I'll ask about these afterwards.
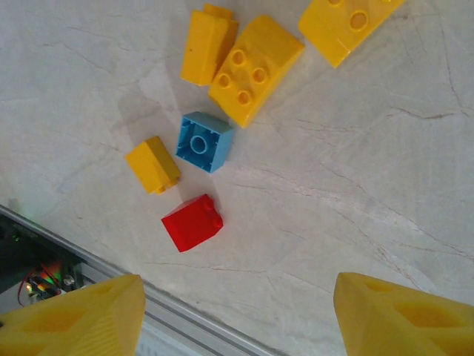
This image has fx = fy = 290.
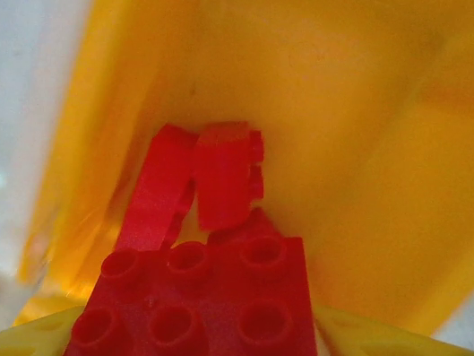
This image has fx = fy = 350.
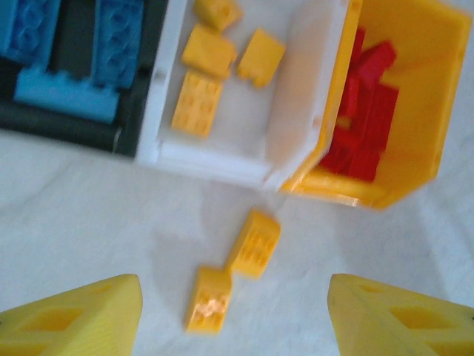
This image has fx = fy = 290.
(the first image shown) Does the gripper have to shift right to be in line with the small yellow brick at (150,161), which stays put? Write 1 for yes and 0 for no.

0

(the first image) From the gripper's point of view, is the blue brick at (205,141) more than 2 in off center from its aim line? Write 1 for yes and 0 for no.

0

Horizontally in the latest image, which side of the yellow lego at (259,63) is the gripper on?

Left

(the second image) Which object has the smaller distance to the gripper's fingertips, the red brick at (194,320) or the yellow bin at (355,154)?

The red brick

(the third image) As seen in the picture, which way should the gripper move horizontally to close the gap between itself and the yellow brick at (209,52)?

Left

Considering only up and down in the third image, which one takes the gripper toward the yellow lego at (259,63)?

Up

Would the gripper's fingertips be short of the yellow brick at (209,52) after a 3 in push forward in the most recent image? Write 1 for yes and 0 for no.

1

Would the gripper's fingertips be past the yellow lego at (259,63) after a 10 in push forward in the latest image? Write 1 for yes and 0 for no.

1

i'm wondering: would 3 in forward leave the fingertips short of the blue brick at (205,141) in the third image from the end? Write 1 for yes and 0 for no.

1

